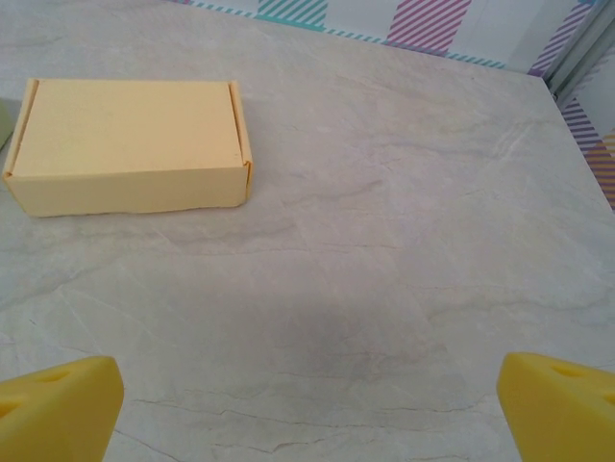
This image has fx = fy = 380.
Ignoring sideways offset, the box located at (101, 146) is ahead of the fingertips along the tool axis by 0.180 metres.
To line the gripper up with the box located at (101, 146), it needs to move 0.137 metres left.
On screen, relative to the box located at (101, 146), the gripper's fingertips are lower.
